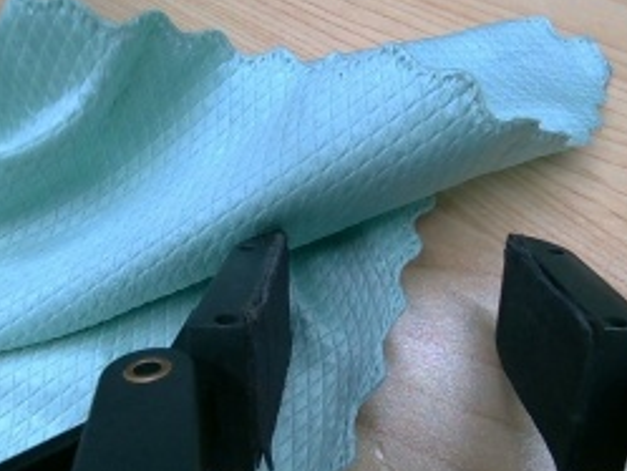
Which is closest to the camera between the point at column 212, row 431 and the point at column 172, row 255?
the point at column 212, row 431

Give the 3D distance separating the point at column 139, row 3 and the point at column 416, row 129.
119 millimeters

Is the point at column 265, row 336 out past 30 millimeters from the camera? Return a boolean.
true

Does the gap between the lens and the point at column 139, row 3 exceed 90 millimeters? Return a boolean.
true

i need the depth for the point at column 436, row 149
91 millimeters

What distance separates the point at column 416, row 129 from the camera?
88 millimeters

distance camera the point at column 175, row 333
100 millimeters

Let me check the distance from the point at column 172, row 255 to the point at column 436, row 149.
48 millimeters

